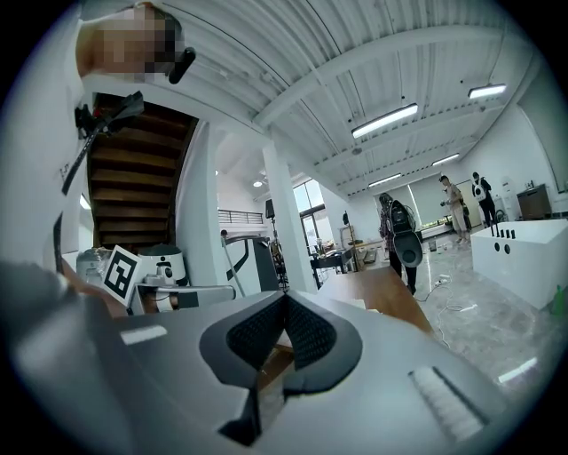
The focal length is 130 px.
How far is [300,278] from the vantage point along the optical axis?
1447 mm

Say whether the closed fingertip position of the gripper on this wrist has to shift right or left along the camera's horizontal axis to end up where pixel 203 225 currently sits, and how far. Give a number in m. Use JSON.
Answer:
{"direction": "left", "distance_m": 0.723}

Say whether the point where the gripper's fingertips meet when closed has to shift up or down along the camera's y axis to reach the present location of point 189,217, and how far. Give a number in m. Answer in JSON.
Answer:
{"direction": "up", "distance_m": 0.153}

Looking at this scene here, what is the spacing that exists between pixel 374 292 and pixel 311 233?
6.645 meters

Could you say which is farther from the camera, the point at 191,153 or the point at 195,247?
the point at 191,153

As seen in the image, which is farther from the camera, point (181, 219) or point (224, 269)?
point (181, 219)

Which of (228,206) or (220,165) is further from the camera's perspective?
(228,206)

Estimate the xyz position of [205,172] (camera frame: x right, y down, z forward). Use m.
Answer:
(-0.757, -0.494, 1.098)

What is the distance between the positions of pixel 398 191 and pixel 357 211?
1.923 metres

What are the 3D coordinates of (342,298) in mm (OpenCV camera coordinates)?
(343, 445, 725)

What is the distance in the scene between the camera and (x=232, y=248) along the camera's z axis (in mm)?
1431

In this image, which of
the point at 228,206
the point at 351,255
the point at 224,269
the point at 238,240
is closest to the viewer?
the point at 224,269

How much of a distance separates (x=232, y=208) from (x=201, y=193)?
258.25 inches

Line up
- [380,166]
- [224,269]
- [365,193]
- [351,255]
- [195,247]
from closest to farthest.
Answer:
[224,269] < [195,247] < [351,255] < [380,166] < [365,193]

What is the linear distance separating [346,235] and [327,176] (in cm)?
328.9

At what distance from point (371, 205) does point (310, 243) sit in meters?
3.635

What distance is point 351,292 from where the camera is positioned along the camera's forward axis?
0.759 meters

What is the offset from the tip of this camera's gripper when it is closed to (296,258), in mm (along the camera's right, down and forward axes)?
(129, 316, 1375)

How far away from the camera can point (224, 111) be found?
1.145 meters

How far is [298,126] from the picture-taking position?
6.195 ft

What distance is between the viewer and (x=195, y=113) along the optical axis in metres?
1.009

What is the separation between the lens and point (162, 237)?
188.3cm

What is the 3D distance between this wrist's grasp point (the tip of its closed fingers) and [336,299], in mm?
815

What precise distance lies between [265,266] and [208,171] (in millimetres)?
1232

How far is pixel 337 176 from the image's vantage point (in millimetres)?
3879

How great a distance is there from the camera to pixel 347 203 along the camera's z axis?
588.0cm

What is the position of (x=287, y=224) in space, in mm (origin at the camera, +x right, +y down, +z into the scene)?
(23, -13, 1564)
